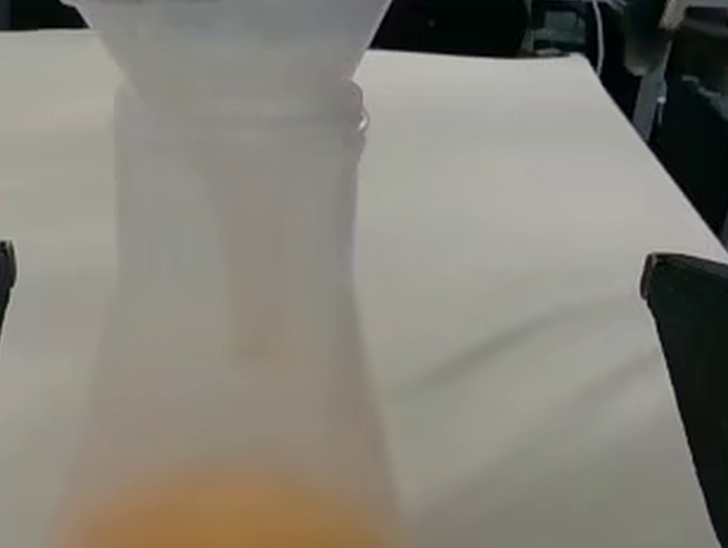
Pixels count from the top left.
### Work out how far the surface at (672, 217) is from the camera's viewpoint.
About 20.0 in.

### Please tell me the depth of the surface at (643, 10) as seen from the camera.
About 7.2 in.

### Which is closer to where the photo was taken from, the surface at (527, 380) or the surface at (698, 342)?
The surface at (698, 342).

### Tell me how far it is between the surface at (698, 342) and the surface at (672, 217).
About 17.1 in.

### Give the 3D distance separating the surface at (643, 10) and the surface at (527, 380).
About 7.2 in.

